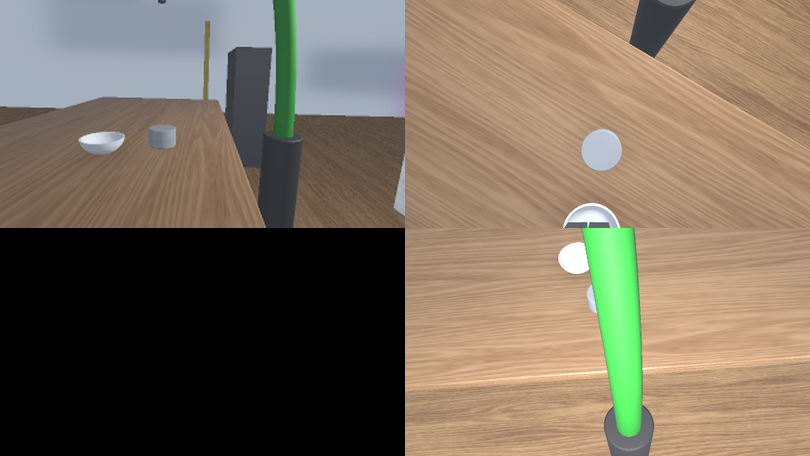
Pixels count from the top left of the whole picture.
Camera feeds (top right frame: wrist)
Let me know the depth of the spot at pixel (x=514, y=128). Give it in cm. 40.3 centimeters
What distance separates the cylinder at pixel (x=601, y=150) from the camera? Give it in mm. 360 millimeters
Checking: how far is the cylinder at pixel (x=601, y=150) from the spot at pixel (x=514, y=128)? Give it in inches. 5.9 inches
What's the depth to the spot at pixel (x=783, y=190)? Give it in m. 0.394 meters
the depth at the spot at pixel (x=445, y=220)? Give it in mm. 404 millimeters
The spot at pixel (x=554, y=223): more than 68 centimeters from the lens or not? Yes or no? no
